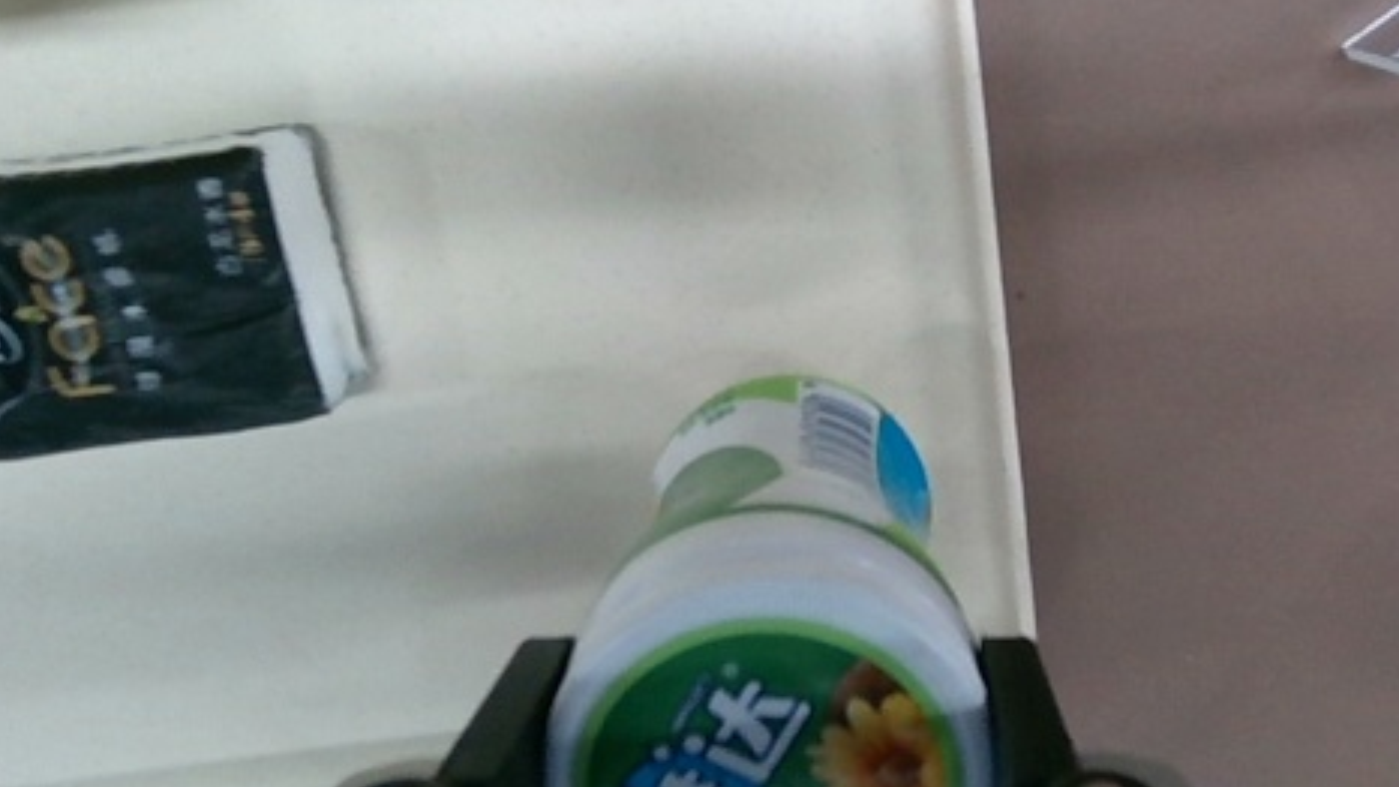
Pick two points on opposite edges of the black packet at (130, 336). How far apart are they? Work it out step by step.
Physical size ≈ 5.3 cm
Edges: (108, 160), (144, 440)
Apparent size = sqrt((144 - 108)^2 + (440 - 160)^2) = 282 px
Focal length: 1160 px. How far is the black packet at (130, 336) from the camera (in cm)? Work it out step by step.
Depth = focal length * physical size / apparent size = 1160 * 5.3 / 282 = 21.8 cm
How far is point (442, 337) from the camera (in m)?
0.244
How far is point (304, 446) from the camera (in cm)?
25.0
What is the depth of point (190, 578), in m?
0.258
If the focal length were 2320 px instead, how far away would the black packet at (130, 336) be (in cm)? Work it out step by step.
Depth = focal length * physical size / apparent size = 2320 * 5.3 / 282 = 43.6 cm
